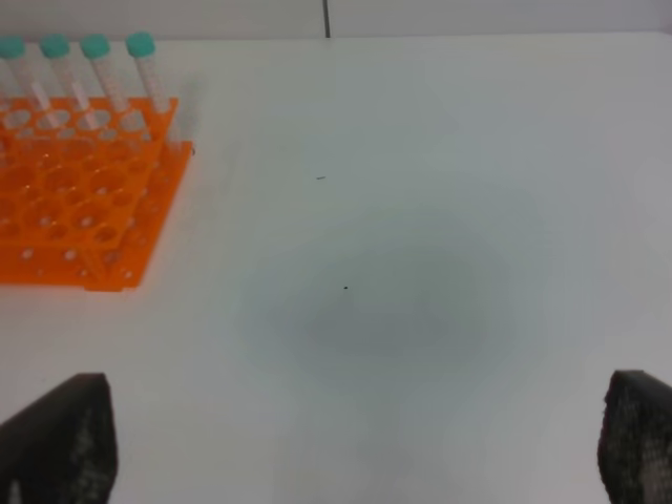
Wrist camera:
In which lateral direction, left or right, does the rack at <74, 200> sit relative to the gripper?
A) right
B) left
B) left
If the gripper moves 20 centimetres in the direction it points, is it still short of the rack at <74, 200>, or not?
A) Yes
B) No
A) Yes
